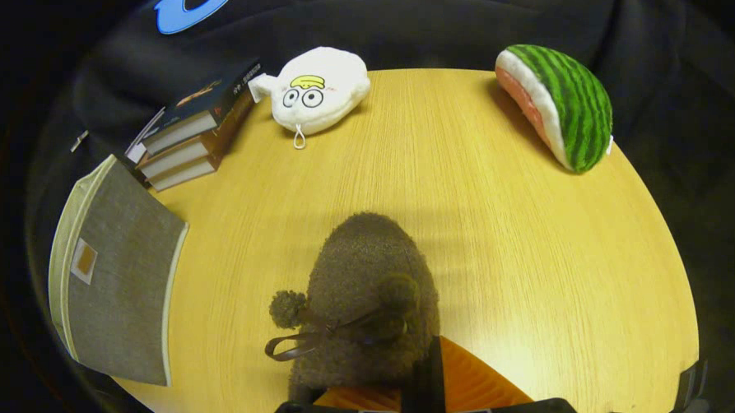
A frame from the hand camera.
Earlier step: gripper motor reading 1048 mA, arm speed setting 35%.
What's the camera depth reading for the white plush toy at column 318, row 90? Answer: Around 353 millimetres.
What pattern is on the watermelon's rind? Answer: It has light and dark green stripes.
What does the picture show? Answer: A wrist or gripper camera looks down at a wooden table holding a fuzzy brown slipper-like item, a white plush, a watermelon-slice plush, stacked books and a grey fabric item.
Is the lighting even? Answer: No, there is a bright glare on the right side of the table.
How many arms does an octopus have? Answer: Eight
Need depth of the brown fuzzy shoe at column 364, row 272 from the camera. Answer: Around 137 millimetres.
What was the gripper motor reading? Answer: 1048 mA
